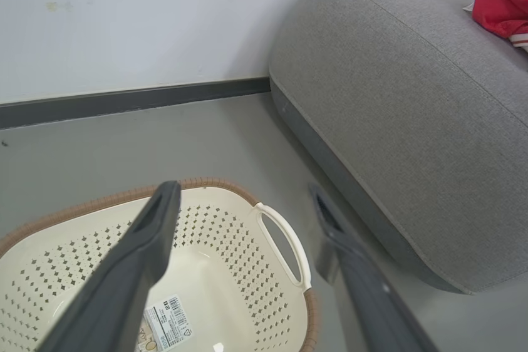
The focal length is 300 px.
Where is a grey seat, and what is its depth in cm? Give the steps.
Position in the image: (431, 129)
Opposite edges: (386, 248), (493, 35)
Size in the image = sqrt((493 - 386)**2 + (248 - 35)**2) = 238 px
Real size ~ 34.2 cm
Distance from the camera = focal length * real size / size in the image = 300 * 34.2 / 238 = 43.1 cm
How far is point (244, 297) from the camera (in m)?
0.42
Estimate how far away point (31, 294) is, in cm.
31.3
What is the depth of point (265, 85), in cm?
73.3
